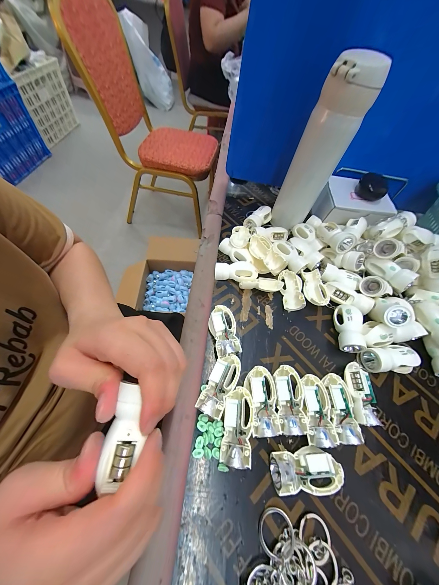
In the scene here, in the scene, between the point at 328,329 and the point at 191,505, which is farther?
the point at 328,329

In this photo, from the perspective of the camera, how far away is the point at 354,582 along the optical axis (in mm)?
160

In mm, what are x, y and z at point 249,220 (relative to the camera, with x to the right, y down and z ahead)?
(54, -131, 349)

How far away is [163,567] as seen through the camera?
0.15 meters

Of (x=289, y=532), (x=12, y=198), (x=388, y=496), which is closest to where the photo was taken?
(x=289, y=532)

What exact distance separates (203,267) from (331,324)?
0.21 meters

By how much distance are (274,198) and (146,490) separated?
49.2cm

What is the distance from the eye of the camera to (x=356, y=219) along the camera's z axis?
338mm

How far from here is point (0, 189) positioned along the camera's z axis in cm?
20.5

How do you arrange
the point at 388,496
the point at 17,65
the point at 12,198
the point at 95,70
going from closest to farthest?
the point at 388,496, the point at 12,198, the point at 95,70, the point at 17,65

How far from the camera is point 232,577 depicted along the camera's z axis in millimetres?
155

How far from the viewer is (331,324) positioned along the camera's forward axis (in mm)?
285

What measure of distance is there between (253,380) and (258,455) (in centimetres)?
7.2

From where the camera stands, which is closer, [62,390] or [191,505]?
[191,505]

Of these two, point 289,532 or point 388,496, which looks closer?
point 289,532

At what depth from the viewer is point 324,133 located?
0.813 feet

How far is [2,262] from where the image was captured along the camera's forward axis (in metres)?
0.19

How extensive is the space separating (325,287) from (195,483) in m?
0.29

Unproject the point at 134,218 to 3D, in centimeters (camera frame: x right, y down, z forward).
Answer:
(-61.7, -53.6, 139.8)

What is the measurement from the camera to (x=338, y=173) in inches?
14.94

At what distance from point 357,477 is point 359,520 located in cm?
3.1

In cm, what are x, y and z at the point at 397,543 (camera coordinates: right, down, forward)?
(16.3, 22.9, 17.6)

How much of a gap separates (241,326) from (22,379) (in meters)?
0.26
